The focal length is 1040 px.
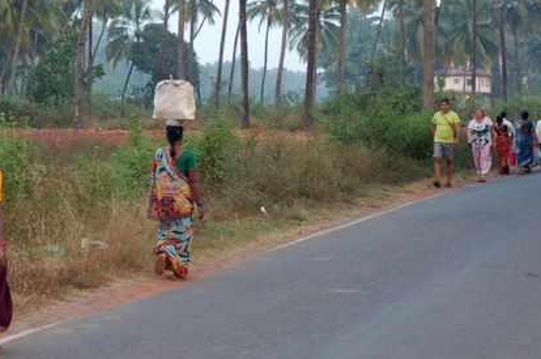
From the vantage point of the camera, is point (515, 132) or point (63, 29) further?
point (63, 29)

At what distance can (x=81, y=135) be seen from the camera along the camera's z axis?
101ft

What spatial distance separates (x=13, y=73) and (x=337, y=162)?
36.7 metres

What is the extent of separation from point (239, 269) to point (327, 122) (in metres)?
12.3

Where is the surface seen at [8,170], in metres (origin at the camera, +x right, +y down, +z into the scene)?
(-3.03, -0.10, 11.96)

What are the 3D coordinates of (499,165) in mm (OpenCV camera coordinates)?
(6145, -398, 28399)

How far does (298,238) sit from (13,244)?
181 inches

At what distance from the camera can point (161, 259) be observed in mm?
10758

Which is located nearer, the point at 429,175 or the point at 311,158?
the point at 311,158

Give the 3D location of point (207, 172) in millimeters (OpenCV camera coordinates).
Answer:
(-1005, -105, 16484)

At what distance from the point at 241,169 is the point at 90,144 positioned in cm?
786

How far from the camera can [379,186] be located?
21817mm

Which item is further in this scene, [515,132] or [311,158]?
[515,132]

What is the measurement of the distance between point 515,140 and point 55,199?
716 inches

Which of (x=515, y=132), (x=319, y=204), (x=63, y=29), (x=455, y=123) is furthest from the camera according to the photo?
(x=63, y=29)

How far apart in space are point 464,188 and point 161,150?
43.7ft

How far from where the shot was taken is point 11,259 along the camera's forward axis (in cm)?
999

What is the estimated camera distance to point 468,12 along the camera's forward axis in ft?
258

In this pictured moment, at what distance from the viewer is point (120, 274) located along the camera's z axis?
36.0ft

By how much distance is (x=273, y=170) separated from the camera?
17805 mm

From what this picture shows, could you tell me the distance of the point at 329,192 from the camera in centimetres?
1863

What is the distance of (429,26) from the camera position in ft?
88.3

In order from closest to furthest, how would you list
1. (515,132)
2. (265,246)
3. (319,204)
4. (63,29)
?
(265,246)
(319,204)
(515,132)
(63,29)
